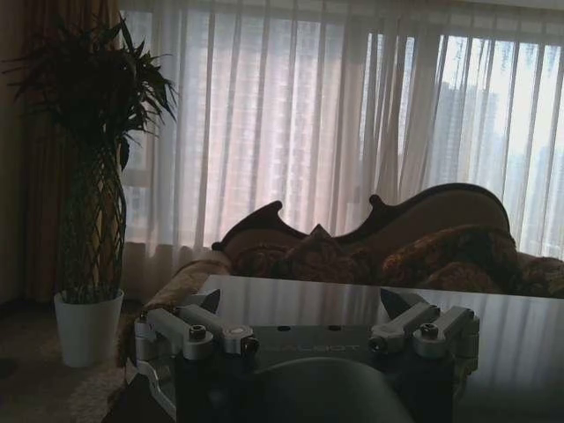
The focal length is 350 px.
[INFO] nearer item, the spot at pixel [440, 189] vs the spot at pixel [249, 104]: the spot at pixel [440, 189]
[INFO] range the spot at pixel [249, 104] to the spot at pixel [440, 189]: 1.38 m
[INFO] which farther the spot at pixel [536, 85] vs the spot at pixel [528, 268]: the spot at pixel [536, 85]
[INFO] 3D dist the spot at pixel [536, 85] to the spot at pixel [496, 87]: 0.29 m
